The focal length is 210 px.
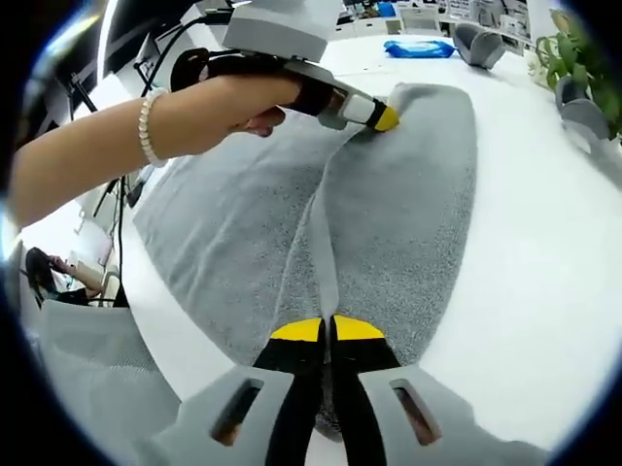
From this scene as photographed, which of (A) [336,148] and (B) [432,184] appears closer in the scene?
(B) [432,184]

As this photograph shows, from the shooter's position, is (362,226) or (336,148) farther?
(336,148)

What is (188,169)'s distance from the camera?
32.1 centimetres

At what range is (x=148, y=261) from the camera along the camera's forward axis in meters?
0.232

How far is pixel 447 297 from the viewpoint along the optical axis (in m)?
0.102

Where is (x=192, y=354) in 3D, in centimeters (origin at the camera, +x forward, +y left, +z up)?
(13.5, 12.1, -12.0)

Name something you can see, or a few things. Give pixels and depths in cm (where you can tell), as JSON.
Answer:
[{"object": "bead bracelet", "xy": [142, 127]}, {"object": "table", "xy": [544, 282]}, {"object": "towel", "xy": [418, 204], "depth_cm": 13.6}]

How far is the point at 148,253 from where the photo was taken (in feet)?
0.790

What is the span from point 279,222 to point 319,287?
7.0 centimetres

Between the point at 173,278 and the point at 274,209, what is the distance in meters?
0.153

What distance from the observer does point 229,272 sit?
6.48 inches

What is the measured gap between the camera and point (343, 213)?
0.153 m

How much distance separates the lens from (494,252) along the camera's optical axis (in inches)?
4.13

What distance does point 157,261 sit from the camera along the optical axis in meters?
0.219

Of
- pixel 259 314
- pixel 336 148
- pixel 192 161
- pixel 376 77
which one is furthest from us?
pixel 192 161

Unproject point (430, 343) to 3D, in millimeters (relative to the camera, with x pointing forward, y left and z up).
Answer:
(94, -63, -68)

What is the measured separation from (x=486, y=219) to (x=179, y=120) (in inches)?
8.46

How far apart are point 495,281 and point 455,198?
66mm
